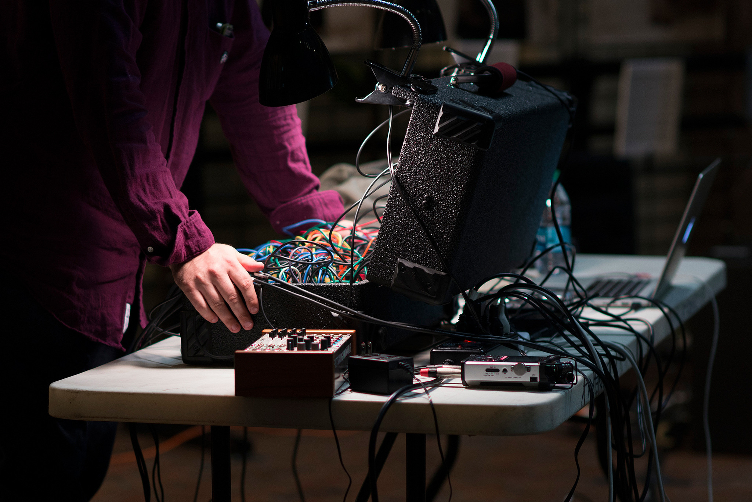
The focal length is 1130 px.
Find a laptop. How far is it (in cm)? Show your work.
Position in the image: (672, 260)
Opposite edges: (612, 305), (719, 158)
Apparent size = sqrt((719 - 612)^2 + (305 - 158)^2) = 182 px
Actual size: about 32.2 cm
Depth = focal length * actual size / apparent size = 1130 * 32.2 / 182 = 199.9 cm
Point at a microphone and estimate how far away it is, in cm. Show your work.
Position in the image: (490, 78)
Opposite edges: (449, 82), (517, 75)
Apparent size = sqrt((517 - 449)^2 + (82 - 75)^2) = 68 px
Actual size: about 9.2 cm
Depth = focal length * actual size / apparent size = 1130 * 9.2 / 68 = 152.9 cm
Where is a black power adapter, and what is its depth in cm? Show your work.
Position in the image: (379, 373)
Opposite edges: (349, 373), (412, 371)
Apparent size = sqrt((412 - 349)^2 + (373 - 371)^2) = 63 px
Actual size: about 7.7 cm
Depth = focal length * actual size / apparent size = 1130 * 7.7 / 63 = 138.1 cm
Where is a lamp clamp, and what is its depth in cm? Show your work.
Position in the image: (392, 81)
Opposite edges: (355, 99), (435, 86)
Apparent size = sqrt((435 - 355)^2 + (99 - 86)^2) = 81 px
Actual size: about 10.6 cm
Depth = focal length * actual size / apparent size = 1130 * 10.6 / 81 = 147.9 cm
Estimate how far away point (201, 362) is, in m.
1.54
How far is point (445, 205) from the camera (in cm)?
144.4
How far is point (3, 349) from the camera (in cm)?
161.3
